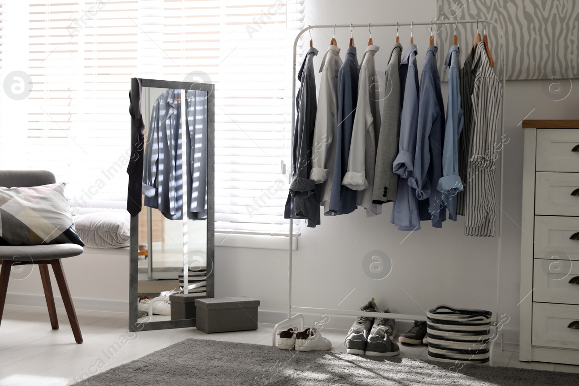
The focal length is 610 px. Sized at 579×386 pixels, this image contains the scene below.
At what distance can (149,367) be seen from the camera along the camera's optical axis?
8.36 feet

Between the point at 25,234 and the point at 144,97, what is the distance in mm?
927

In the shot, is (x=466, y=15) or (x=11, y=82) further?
(x=11, y=82)

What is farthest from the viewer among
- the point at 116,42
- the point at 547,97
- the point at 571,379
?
the point at 116,42

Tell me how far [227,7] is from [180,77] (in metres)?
0.50

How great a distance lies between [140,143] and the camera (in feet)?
10.7

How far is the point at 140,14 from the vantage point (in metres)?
3.71

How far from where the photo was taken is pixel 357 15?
3.35 m

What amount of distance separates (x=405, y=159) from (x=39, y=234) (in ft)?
5.81

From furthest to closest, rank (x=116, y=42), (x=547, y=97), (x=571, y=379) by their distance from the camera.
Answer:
(x=116, y=42) → (x=547, y=97) → (x=571, y=379)

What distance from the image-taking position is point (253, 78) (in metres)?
3.54

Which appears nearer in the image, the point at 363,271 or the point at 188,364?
the point at 188,364

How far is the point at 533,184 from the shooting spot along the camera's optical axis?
2736mm

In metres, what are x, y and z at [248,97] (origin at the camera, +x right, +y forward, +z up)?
(-0.24, 3.55, 0.55)

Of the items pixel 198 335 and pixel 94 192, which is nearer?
pixel 198 335

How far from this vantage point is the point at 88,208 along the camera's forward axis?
3.81 metres

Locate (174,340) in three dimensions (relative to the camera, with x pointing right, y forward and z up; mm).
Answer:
(-574, 3079, -734)

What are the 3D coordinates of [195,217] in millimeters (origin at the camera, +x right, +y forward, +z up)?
(-524, 3435, -137)

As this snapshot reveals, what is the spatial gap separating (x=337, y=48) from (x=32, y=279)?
7.87 ft

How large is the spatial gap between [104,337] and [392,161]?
5.48 ft

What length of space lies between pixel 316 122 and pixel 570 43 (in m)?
1.33

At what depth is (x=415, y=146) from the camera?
2.79m

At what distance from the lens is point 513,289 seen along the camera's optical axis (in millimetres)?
3193
